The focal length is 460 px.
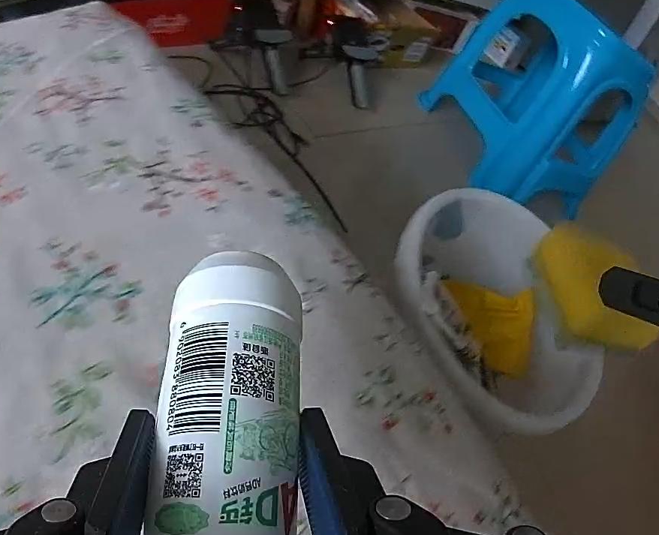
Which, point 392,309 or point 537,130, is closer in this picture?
point 392,309

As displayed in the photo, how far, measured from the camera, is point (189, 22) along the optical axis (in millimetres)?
815

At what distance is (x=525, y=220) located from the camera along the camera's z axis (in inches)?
14.25

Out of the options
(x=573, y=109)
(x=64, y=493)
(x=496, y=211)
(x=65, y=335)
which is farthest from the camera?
(x=573, y=109)

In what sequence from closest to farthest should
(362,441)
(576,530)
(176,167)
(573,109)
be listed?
(362,441)
(176,167)
(576,530)
(573,109)

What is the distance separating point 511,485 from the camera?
20.4 centimetres

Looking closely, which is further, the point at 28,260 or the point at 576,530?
the point at 576,530

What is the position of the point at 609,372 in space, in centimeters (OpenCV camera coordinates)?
(61.0, 20.2, 83.3)

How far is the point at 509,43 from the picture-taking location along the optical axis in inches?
57.23

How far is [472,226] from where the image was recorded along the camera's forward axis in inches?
14.74

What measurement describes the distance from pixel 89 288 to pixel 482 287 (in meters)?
0.35

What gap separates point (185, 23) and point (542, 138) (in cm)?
74.0

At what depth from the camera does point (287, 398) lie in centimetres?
10.4

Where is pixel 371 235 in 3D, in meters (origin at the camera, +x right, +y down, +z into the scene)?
(0.070, -0.052, 0.755)

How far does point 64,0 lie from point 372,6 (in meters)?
0.74

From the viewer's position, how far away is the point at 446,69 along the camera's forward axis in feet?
3.31

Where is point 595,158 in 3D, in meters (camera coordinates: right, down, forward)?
(0.691, -0.280, 1.010)

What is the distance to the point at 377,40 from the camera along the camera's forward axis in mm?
1001

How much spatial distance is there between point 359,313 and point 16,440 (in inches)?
6.52

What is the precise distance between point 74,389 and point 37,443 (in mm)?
27

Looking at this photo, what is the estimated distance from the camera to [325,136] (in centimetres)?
85.5

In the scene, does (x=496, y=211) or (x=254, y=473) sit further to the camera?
(x=496, y=211)

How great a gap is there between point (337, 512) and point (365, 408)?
12.5cm
